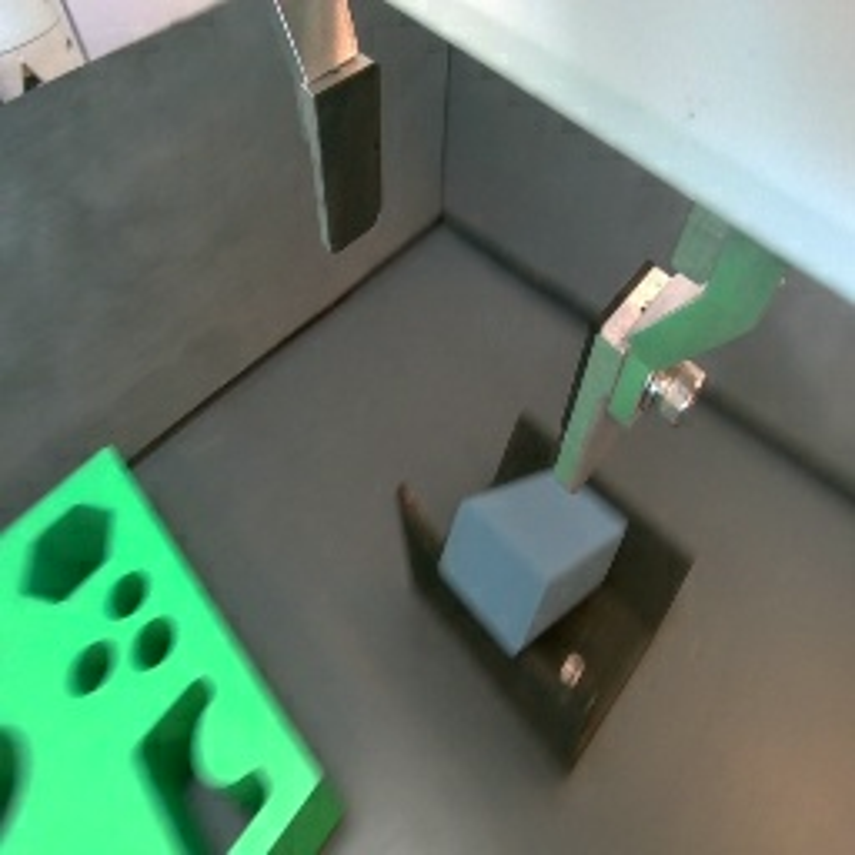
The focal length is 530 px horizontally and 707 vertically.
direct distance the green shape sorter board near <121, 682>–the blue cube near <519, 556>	0.204m
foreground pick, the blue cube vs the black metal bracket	the blue cube
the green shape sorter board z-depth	0.261m
